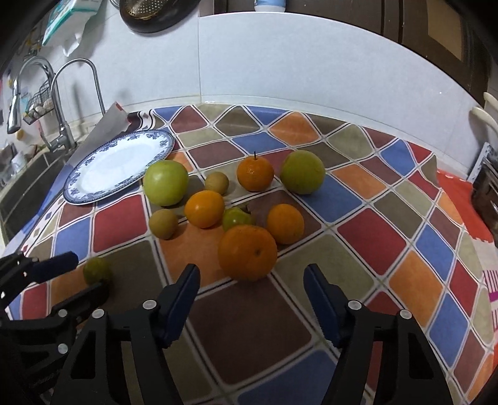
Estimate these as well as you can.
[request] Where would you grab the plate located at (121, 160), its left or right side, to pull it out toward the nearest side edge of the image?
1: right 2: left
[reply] 2
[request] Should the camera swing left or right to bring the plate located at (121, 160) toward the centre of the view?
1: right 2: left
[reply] 2
